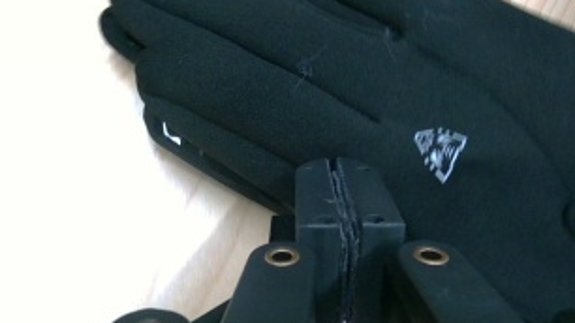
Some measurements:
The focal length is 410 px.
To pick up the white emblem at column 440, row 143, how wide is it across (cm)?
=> 1.3 cm
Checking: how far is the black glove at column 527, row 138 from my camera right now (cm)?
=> 11.2 cm
